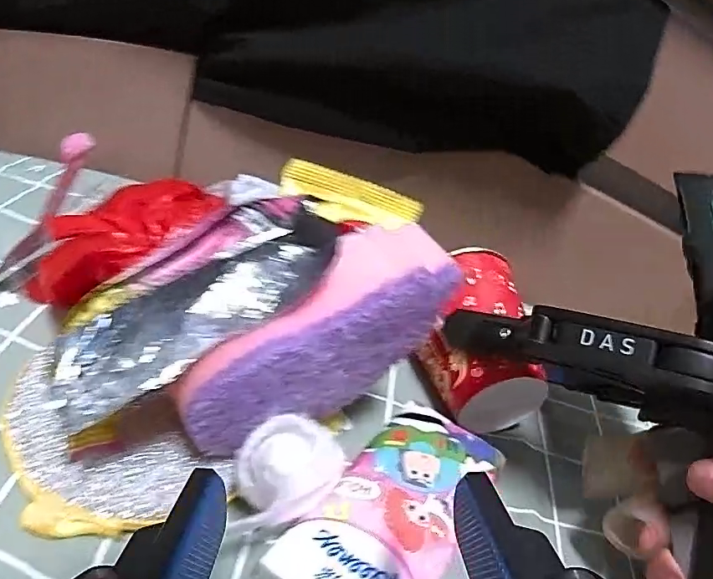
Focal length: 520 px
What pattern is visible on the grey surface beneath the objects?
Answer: A grid of white lines
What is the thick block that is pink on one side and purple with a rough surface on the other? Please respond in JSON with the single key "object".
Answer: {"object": "sponge"}
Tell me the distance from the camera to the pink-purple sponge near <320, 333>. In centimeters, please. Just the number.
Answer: 15.3
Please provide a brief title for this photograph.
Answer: Assorted Household Items and Packaging
